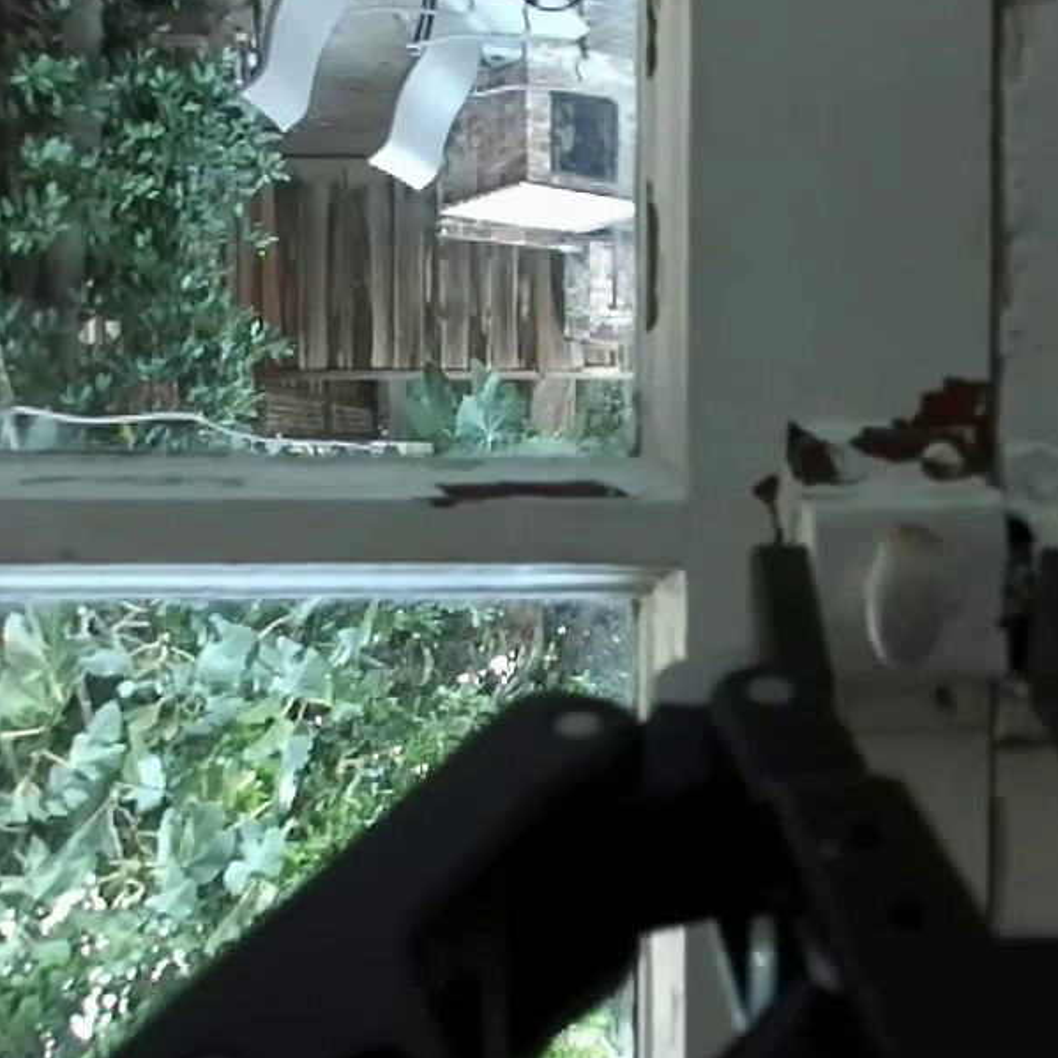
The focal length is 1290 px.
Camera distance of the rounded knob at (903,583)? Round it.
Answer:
0.18 m.
